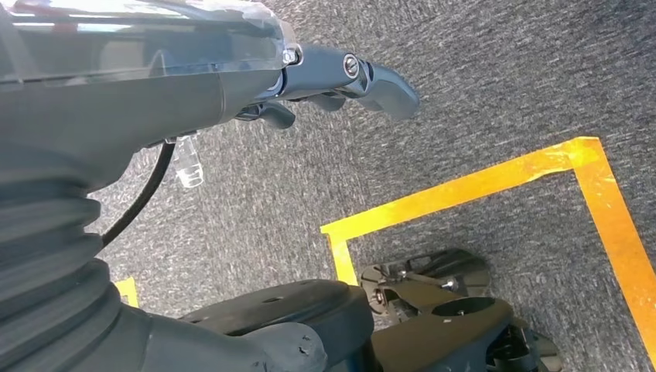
Question: What's the distance to pixel <469, 60> from the camera position (cm)? Return JSON.
Answer: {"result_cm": 32.2}

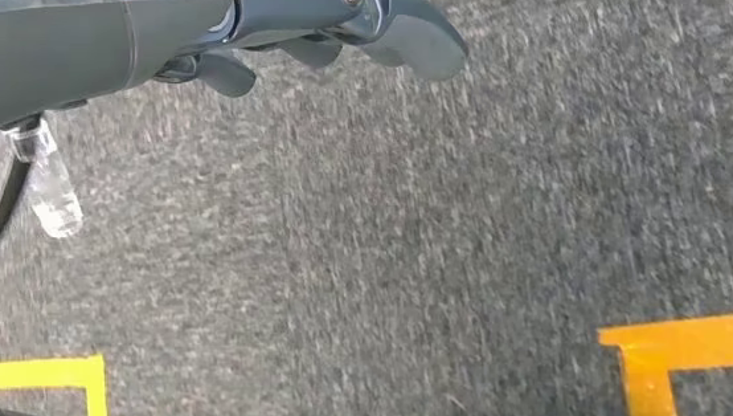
Question: What's the distance to pixel <629, 370> from the camera position (cm)? Return JSON.
Answer: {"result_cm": 30.8}

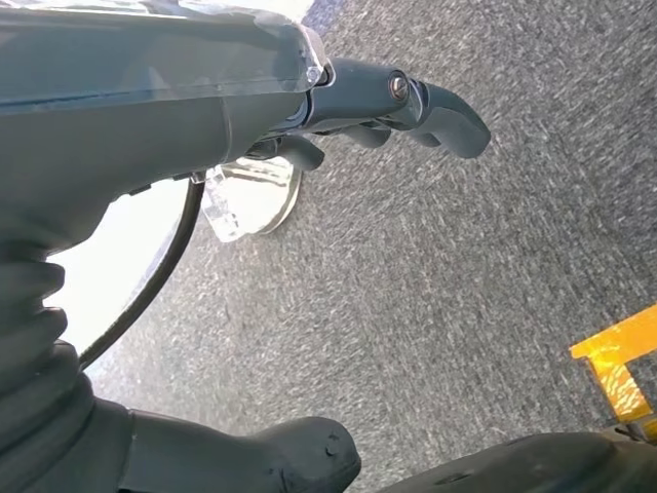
Question: What's the distance to pixel <646, 72> from the camera position (cm)? Return JSON.
Answer: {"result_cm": 27.6}

